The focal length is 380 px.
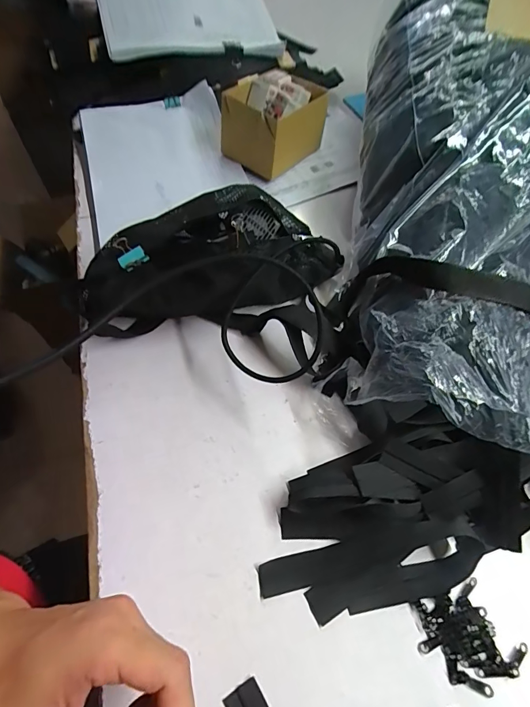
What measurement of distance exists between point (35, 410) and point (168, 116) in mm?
981

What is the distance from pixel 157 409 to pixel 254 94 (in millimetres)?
472

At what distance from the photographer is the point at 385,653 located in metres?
0.285

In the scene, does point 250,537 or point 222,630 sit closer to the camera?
point 222,630

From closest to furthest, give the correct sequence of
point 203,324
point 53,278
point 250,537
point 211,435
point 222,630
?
1. point 222,630
2. point 250,537
3. point 211,435
4. point 203,324
5. point 53,278

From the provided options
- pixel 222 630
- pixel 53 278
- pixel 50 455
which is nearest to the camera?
pixel 222 630

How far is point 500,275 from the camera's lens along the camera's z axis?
1.084ft

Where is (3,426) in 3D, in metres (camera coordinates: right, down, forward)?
(-0.794, 0.221, 1.167)

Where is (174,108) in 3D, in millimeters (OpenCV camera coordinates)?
(-146, -396, 622)

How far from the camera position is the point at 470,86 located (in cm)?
39.7

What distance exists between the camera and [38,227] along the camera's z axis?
1.145m

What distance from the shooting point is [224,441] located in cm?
36.1

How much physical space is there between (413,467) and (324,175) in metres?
0.452

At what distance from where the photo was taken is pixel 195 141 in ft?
2.072

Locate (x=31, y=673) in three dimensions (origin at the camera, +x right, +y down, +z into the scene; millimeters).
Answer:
(-110, 151, 182)

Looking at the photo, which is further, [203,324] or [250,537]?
[203,324]

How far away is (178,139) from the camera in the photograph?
651 mm

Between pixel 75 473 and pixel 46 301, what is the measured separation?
0.554 m

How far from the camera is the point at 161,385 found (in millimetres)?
391

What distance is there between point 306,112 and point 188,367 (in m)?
0.400

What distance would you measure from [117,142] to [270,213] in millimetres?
345

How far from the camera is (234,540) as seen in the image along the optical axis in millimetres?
320
